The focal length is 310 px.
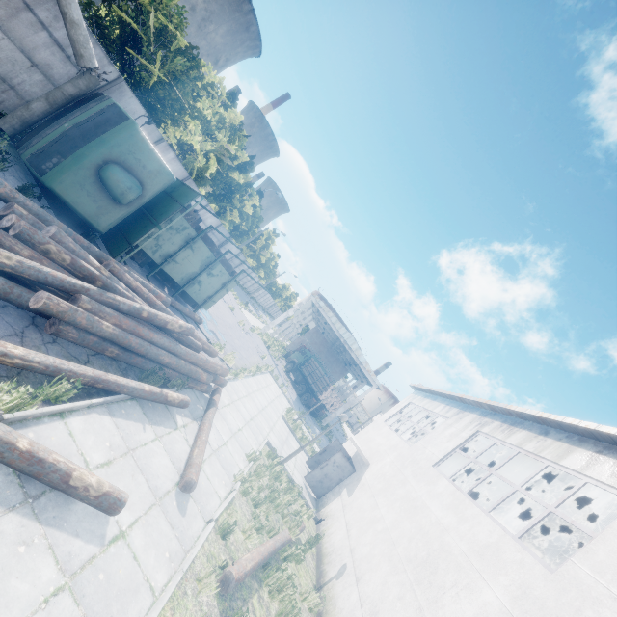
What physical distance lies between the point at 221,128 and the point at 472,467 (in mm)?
25158

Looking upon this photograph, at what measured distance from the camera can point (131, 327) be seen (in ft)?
22.3

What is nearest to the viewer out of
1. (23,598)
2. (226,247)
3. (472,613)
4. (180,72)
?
(23,598)

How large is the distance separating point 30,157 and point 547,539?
92.4ft

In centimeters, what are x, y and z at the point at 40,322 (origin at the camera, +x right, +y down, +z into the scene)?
(-481, 25, 555)

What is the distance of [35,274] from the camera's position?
5.25 m

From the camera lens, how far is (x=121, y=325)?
660cm

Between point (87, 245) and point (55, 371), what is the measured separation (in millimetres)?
3510

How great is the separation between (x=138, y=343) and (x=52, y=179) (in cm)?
491

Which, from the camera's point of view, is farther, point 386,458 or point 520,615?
point 386,458

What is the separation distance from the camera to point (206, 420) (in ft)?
27.8

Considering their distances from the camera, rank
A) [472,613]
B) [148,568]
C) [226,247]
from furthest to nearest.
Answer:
[226,247] → [472,613] → [148,568]

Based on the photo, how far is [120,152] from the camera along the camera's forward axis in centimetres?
826

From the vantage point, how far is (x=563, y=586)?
498cm

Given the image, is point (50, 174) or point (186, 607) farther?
point (50, 174)

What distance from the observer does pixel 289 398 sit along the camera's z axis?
82.2 feet

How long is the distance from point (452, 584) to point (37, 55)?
16580 millimetres

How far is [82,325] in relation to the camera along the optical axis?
568 cm

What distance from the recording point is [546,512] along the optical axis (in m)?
6.43

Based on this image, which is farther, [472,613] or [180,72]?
[180,72]

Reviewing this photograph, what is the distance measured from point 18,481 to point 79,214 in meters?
7.20

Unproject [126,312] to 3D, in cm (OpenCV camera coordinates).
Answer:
(-401, 10, 681)

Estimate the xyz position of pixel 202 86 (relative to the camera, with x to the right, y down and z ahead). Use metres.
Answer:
(-9.17, -19.31, 26.81)
